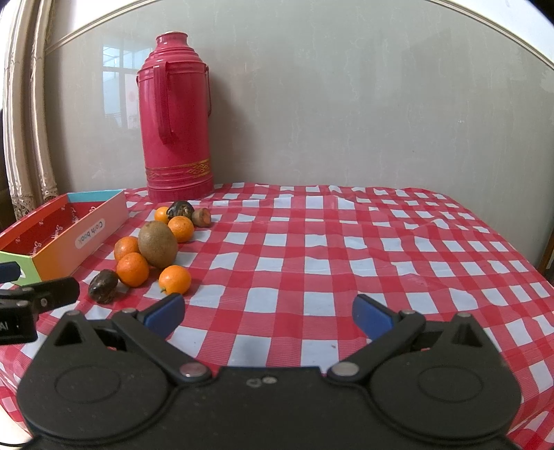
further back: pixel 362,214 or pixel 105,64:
Pixel 105,64
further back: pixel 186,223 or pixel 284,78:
Pixel 284,78
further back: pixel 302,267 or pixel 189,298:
Pixel 302,267
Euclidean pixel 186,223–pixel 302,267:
170 millimeters
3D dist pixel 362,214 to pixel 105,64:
778 millimeters
